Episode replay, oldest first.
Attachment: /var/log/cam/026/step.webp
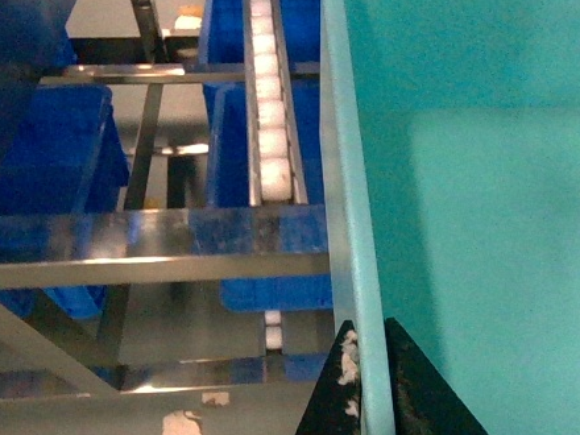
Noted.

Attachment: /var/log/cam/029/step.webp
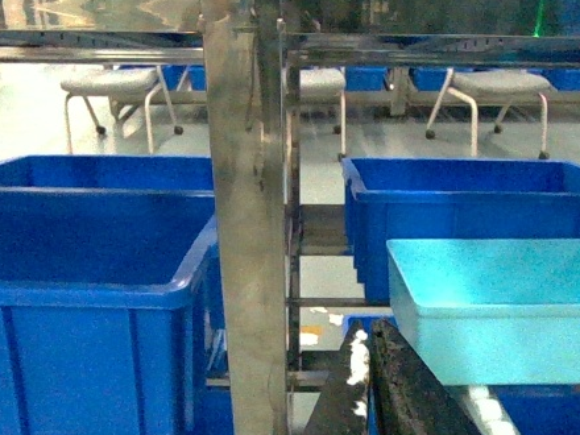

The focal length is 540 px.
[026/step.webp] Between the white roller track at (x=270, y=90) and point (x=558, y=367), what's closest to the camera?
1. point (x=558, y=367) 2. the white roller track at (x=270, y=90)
1. point (x=558, y=367)
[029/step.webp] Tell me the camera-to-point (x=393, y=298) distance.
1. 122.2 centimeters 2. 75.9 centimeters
2. 75.9 centimeters
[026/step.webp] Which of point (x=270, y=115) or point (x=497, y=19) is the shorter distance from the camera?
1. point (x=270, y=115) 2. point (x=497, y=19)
2. point (x=497, y=19)
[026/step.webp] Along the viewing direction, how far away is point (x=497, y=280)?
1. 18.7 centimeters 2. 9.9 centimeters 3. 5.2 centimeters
1. 18.7 centimeters
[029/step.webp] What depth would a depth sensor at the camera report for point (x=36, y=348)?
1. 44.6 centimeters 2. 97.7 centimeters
1. 44.6 centimeters
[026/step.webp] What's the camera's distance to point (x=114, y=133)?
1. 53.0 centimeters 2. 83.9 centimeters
2. 83.9 centimeters
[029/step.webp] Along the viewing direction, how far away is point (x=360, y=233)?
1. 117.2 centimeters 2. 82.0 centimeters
2. 82.0 centimeters
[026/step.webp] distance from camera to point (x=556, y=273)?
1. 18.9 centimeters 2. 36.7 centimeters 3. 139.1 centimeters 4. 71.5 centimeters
1. 18.9 centimeters
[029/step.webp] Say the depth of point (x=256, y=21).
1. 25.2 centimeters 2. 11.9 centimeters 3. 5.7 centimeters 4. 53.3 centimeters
1. 25.2 centimeters
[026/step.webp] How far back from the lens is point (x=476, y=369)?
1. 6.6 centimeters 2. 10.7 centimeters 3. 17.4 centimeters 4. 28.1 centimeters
3. 17.4 centimeters
